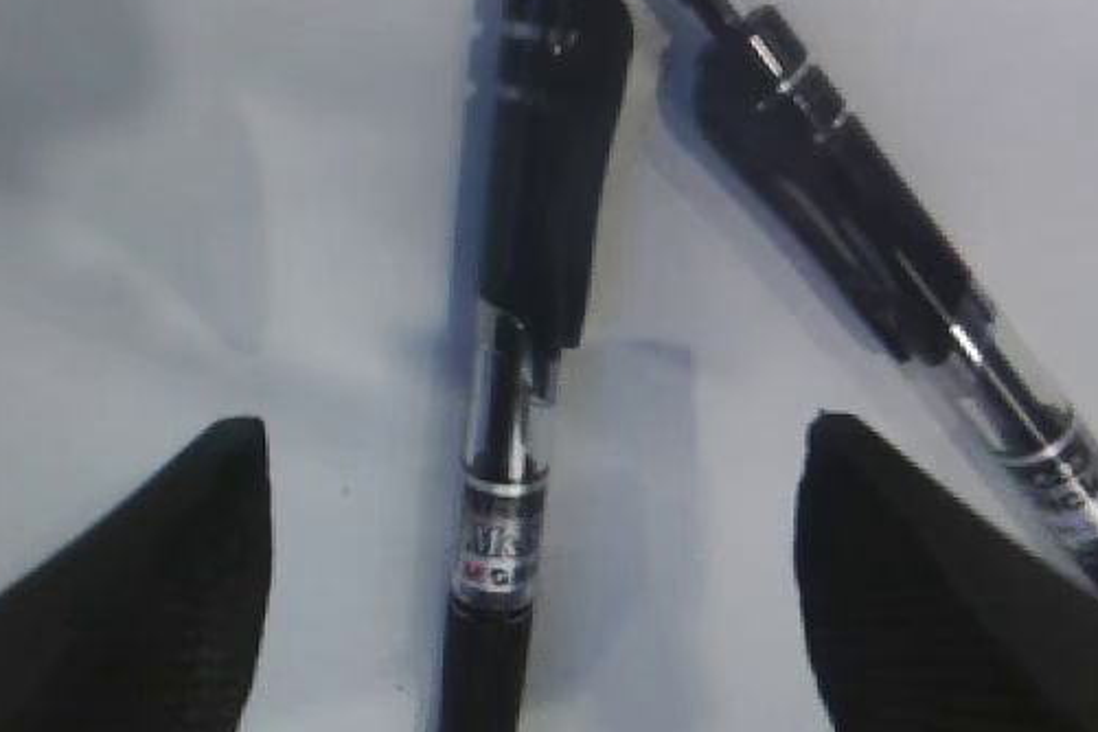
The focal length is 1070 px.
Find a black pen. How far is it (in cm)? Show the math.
Pixel: (770, 112)
Endpoints: (893, 352), (978, 287)
Size in the image = sqrt((978 - 893)^2 + (352 - 287)^2) = 107 px
Real size ≈ 1.3 cm
Distance = focal length * real size / size in the image = 1070 * 1.3 / 107 = 13.0 cm
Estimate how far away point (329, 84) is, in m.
0.134
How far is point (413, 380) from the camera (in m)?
0.143
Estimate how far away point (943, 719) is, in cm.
8.4
